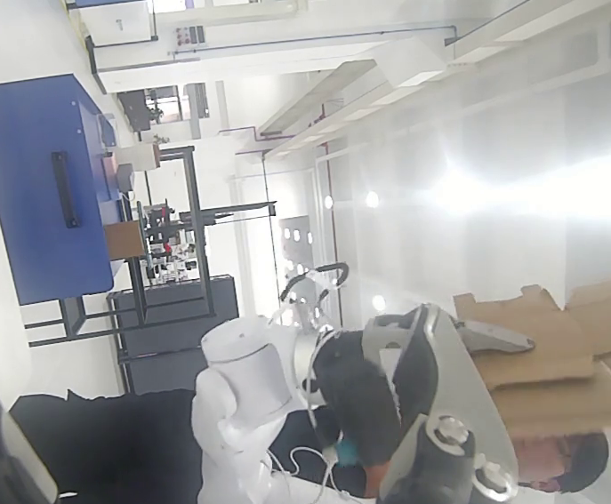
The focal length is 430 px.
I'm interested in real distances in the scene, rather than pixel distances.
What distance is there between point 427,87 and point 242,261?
3.974 m

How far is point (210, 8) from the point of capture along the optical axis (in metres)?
6.174

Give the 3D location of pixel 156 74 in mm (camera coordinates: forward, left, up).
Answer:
(6379, 2247, 2729)

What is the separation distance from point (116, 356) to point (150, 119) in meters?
4.853

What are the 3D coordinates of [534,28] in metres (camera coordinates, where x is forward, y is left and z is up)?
(5.769, -2.692, 2.648)

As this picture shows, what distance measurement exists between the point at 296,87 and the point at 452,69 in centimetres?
273.9

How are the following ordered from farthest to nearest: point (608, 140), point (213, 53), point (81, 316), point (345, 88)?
point (345, 88) → point (213, 53) → point (608, 140) → point (81, 316)

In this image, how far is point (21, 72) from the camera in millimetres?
2965

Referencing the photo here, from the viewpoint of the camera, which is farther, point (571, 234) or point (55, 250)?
point (571, 234)

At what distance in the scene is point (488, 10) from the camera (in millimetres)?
6466

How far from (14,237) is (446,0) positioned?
22.936 ft

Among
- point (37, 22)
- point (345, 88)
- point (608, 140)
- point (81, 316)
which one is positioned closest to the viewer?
point (81, 316)

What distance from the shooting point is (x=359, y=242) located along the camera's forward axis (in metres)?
8.289

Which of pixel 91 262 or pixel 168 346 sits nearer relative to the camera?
pixel 91 262

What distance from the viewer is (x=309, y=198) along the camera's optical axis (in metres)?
8.535

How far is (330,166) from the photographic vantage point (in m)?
8.796

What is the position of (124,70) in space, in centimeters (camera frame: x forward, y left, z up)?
(613.4, 265.1, 272.8)

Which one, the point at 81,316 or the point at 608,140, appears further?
the point at 608,140

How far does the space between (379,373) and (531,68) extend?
692.9 centimetres

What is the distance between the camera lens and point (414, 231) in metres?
7.393

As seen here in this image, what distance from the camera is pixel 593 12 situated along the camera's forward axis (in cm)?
550.8

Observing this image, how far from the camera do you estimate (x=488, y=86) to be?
21.627 feet

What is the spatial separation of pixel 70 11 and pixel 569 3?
5.794m
